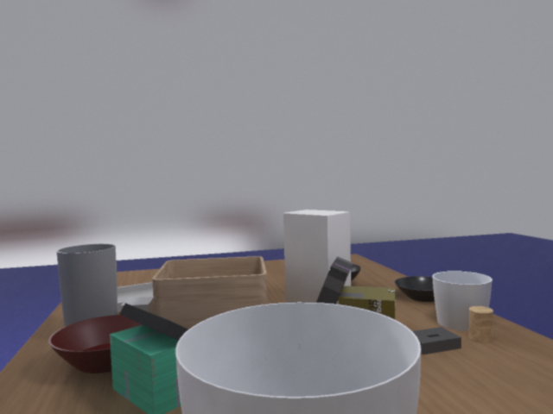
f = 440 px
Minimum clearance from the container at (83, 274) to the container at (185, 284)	3 inches
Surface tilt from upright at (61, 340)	33 degrees
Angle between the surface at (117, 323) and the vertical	32 degrees
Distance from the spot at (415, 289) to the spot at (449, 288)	9 inches
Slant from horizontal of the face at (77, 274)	89 degrees
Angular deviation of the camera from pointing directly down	85 degrees
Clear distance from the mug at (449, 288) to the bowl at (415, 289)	1 inch
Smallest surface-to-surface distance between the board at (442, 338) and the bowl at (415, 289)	6 inches
